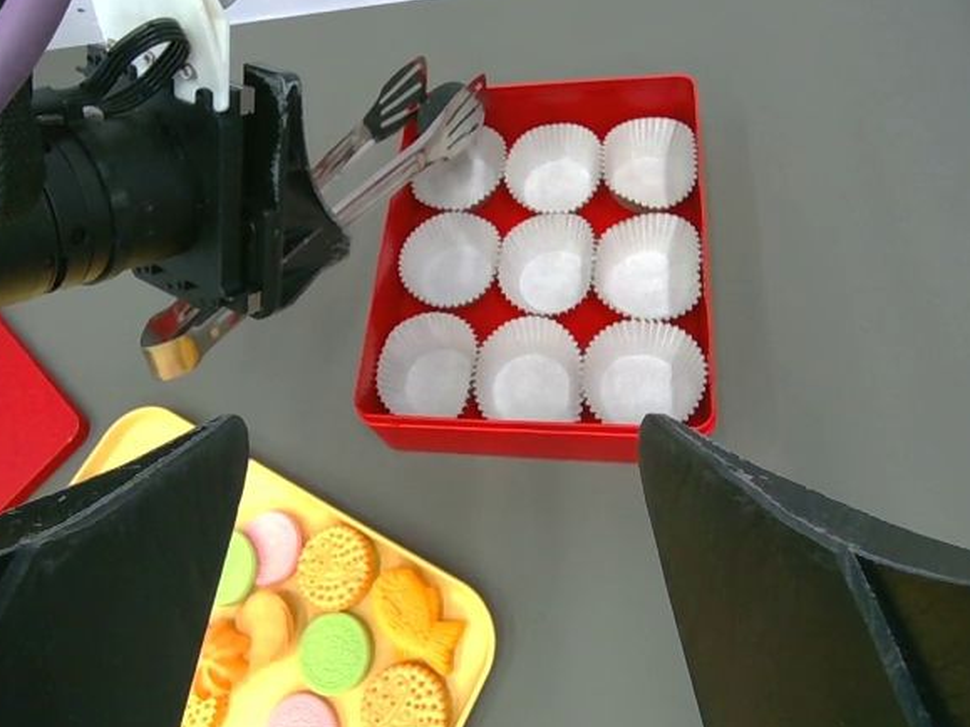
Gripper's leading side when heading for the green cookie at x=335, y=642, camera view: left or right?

Left.

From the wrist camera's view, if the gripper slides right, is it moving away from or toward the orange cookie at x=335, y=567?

Away from.

